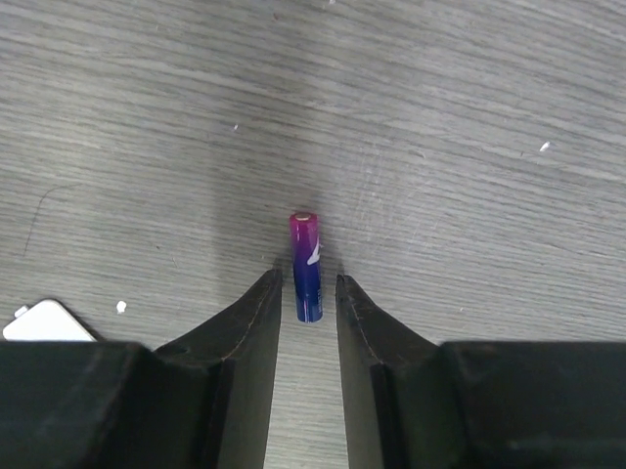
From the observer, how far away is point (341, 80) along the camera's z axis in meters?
0.12

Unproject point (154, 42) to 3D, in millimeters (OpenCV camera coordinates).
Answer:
(-49, -58, 116)

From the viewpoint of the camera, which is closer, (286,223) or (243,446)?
(243,446)

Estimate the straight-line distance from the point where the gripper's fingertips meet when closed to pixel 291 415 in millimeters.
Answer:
74

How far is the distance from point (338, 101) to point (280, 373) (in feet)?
0.38

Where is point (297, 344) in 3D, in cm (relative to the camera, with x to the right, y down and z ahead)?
(-0.7, 4.7, 16.4)

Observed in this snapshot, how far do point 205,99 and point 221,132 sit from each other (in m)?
0.01

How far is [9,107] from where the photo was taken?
0.12 meters

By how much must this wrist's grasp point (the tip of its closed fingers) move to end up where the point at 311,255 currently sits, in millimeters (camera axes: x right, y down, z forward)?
(2, -10, -9)

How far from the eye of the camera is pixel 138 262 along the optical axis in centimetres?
14.2

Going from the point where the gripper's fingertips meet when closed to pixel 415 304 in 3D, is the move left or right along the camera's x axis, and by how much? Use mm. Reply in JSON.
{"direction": "right", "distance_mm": 45}

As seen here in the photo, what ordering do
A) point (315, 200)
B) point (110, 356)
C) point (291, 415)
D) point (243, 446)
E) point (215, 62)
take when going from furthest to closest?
point (291, 415) → point (315, 200) → point (215, 62) → point (243, 446) → point (110, 356)

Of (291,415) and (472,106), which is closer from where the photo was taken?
(472,106)

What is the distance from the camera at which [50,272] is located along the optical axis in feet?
0.46

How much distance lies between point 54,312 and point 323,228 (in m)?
0.11

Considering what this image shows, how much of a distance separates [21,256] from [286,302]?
9.8 cm

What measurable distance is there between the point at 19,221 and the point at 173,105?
69 millimetres

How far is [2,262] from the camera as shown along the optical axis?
137 millimetres

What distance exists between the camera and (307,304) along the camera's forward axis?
14.9 centimetres

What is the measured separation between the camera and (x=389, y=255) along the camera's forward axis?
15.2cm

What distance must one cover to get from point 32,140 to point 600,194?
0.21m

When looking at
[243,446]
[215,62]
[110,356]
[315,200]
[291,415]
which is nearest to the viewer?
[110,356]

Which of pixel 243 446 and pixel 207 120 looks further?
pixel 207 120

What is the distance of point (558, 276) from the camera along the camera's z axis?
0.16m

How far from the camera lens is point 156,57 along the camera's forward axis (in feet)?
0.39

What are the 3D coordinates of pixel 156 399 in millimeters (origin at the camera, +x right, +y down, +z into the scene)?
(-17, 17, 40)

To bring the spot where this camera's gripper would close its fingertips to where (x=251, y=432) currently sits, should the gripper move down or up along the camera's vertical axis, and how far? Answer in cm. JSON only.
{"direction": "down", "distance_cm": 2.4}
